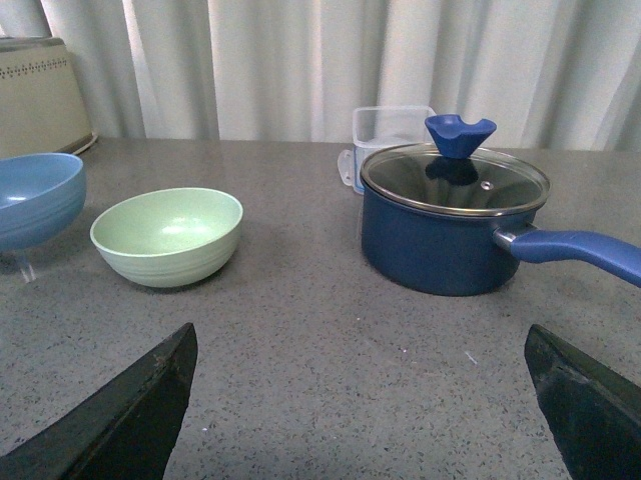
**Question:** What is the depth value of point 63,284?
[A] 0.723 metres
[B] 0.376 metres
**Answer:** [B]

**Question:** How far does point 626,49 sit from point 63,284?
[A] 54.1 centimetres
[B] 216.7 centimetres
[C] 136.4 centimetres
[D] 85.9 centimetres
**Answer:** [D]

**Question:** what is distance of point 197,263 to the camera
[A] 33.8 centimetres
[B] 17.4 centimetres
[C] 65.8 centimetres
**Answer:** [A]

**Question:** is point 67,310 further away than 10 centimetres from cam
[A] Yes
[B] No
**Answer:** [A]

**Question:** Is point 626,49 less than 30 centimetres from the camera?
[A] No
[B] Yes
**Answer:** [A]

